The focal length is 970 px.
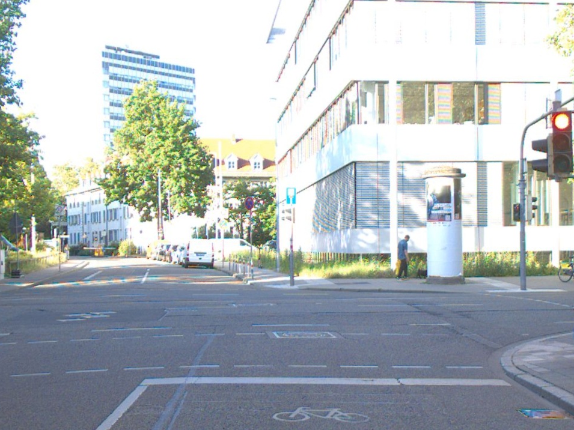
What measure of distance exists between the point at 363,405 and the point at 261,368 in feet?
9.47

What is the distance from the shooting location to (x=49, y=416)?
9.17 meters

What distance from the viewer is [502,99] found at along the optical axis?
157ft

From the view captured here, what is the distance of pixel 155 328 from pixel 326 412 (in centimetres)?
948

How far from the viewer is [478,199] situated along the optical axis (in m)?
47.6

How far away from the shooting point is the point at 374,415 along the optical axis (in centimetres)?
905

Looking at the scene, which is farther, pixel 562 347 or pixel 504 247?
pixel 504 247

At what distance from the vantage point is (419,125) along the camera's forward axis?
47321 mm

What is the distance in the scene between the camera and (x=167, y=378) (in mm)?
11479

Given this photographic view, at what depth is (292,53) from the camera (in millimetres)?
78873

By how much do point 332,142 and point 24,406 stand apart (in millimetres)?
44789

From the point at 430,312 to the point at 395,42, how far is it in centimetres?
2417

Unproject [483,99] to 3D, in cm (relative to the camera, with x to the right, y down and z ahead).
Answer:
(974, -544, 4784)

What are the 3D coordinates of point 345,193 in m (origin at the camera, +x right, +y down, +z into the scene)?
(3.05, -1.10, 50.59)

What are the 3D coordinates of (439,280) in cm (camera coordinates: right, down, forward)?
(570, 232, 3600)

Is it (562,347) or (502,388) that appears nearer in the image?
(502,388)

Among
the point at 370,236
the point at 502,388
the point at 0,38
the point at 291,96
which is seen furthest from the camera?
the point at 291,96

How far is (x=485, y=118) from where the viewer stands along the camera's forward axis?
157 ft

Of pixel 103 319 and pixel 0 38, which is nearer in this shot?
pixel 103 319

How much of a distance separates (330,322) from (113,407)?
9748mm

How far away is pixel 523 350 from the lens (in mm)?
14288

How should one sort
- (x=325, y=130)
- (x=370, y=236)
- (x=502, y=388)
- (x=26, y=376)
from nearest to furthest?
(x=502, y=388)
(x=26, y=376)
(x=370, y=236)
(x=325, y=130)

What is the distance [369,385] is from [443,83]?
1506 inches
